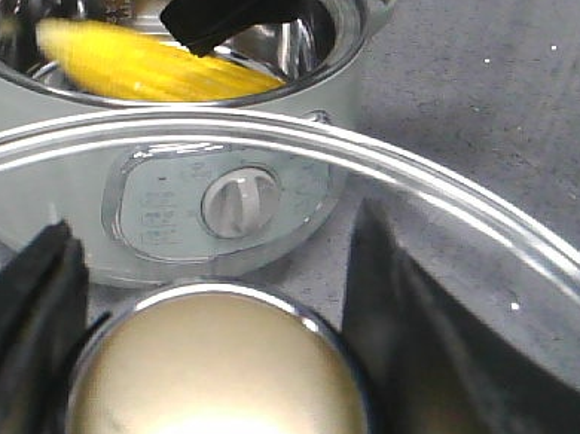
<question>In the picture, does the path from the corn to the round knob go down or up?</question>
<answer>down</answer>
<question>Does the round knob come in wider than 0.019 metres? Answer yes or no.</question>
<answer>yes</answer>
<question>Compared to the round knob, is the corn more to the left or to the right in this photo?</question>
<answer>left</answer>
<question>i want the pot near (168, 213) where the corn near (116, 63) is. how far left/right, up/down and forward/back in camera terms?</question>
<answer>left: 0.039 metres; up: 0.078 metres; forward: 0.093 metres</answer>
